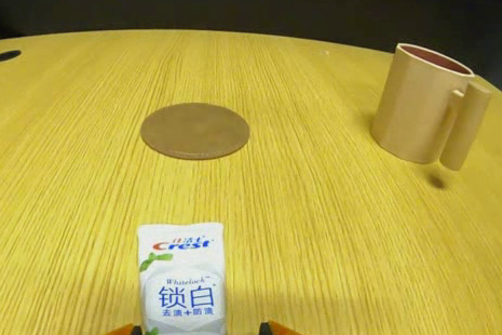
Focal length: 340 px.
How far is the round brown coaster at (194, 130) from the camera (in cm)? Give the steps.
Real size ≈ 9.6 cm
Edges: (139, 131), (249, 131)
Size in pixels = 249 − 139 = 110 px
Distance = focal length × real size / size in pixels = 340 × 9.6 / 110 = 29.7 cm
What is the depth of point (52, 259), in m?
0.18
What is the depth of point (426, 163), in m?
0.28
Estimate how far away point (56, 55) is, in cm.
47.7
